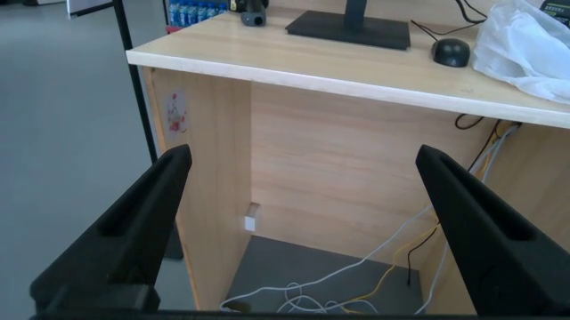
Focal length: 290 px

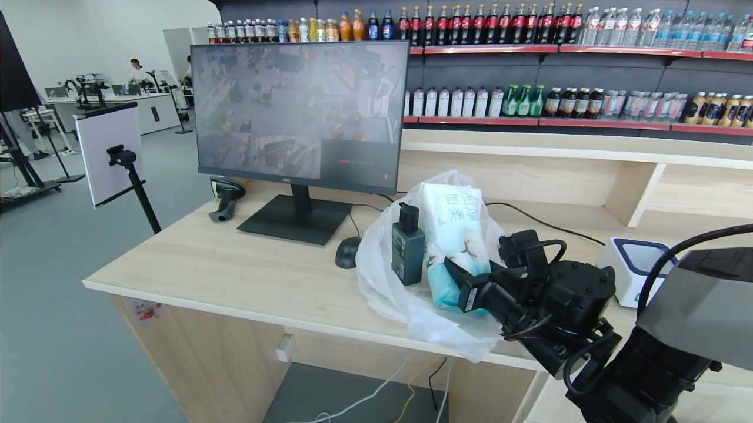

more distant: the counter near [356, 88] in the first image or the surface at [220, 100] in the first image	The surface at [220, 100] in the first image.
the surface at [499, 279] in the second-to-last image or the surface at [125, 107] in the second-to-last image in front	The surface at [499, 279] in the second-to-last image.
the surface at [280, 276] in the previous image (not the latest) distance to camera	114.3 cm.
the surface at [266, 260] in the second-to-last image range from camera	118.7 cm.
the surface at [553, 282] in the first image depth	6.8 cm.
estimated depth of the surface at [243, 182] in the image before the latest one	100.4 cm.
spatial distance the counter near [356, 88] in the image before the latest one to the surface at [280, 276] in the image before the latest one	94.6 cm.
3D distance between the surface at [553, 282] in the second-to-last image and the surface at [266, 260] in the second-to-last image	118.2 cm.
